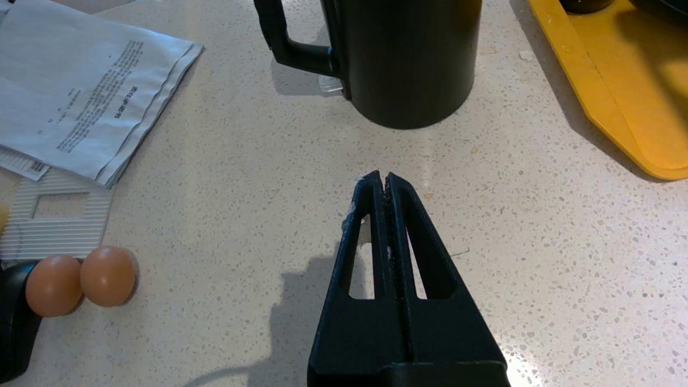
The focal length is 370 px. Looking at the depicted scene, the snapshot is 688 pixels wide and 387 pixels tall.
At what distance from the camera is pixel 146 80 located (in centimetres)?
45.4

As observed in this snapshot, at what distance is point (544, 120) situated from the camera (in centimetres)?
34.6

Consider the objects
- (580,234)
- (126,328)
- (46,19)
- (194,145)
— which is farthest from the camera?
(46,19)

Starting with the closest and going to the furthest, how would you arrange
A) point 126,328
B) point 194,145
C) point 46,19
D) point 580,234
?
1. point 580,234
2. point 126,328
3. point 194,145
4. point 46,19

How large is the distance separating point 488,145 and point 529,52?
116mm

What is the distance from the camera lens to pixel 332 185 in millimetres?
363

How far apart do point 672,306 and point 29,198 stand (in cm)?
64.4

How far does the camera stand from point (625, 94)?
13.24 inches

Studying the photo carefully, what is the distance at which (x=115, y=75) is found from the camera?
469mm

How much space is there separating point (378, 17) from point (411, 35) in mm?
29

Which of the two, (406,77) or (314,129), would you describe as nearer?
(406,77)

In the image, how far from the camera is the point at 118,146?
42.2cm

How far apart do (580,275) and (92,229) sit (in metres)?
0.480

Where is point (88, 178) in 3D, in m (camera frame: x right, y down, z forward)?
(-0.288, -0.017, 0.409)

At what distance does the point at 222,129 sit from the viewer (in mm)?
413

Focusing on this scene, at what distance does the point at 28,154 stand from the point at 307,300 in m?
0.392

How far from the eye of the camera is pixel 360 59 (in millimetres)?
304

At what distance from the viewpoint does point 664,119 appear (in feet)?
1.055

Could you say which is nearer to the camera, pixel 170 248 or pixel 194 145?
pixel 170 248

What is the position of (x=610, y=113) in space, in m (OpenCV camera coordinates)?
(0.230, -0.069, 0.309)

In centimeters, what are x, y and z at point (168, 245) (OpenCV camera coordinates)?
(-18.3, 5.4, 37.5)

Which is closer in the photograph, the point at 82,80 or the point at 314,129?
the point at 314,129

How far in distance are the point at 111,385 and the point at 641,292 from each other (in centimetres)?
46.6
